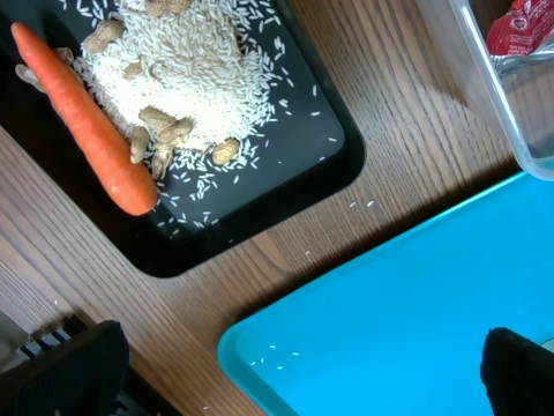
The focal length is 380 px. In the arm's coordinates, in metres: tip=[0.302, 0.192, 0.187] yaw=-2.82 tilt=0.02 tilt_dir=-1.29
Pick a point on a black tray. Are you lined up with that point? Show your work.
Black tray: pixel (308, 165)
Spot straight below the gripper: (305, 141)
Gap right in the image ~ 0.003 m
Gap up in the image ~ -0.019 m
Image right, in the arm's axes = (cos(yaw), sin(yaw)) = (cos(-2.82), sin(-2.82)) = (-0.949, -0.316)
Image up, in the arm's axes = (-sin(yaw), cos(yaw)) = (0.316, -0.949)
Move = gap right * image right + gap up * image up = 0.003 * (-0.949, -0.316) + (-0.019) * (0.316, -0.949) = (-0.009, 0.017) m
New position = tip + move = (0.302, 0.192) + (-0.009, 0.017) = (0.293, 0.209) m
Distance to move = sqrt((-0.009)**2 + 0.017**2) = 0.019 m
Lined up (within 0.02 m)? 0.019 < 0.02, so yes
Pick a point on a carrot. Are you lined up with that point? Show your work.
Carrot: pixel (124, 177)
Spot straight below the gripper: (305, 141)
Gap right in the image ~ -0.123 m
Gap up in the image ~ -0.019 m
Image right, in the arm's axes = (cos(yaw), sin(yaw)) = (cos(-2.82), sin(-2.82)) = (-0.949, -0.316)
Image up, in the arm's axes = (-sin(yaw), cos(yaw)) = (0.316, -0.949)
Move = gap right * image right + gap up * image up = -0.123 * (-0.949, -0.316) + (-0.019) * (0.316, -0.949) = (0.111, 0.057) m
New position = tip + move = (0.302, 0.192) + (0.111, 0.057) = (0.413, 0.249) m
Distance to move = sqrt(0.111**2 + 0.057**2) = 0.125 m
Lined up (within 0.02 m)? 0.125 >= 0.02, so no
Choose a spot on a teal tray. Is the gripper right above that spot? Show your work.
Teal tray: pixel (541, 260)
Spot straight below the gripper: (305, 141)
Gap right in the image ~ 0.199 m
Gap up in the image ~ -0.098 m
Image right, in the arm's axes = (cos(yaw), sin(yaw)) = (cos(-2.82), sin(-2.82)) = (-0.949, -0.316)
Image up, in the arm's axes = (-sin(yaw), cos(yaw)) = (0.316, -0.949)
Move = gap right * image right + gap up * image up = 0.199 * (-0.949, -0.316) + (-0.098) * (0.316, -0.949) = (-0.220, 0.030) m
New position = tip + move = (0.302, 0.192) + (-0.220, 0.030) = (0.082, 0.222) m
Distance to move = sqrt((-0.220)**2 + 0.030**2) = 0.222 m
Lined up (within 0.02 m)? 0.222 >= 0.02, so no
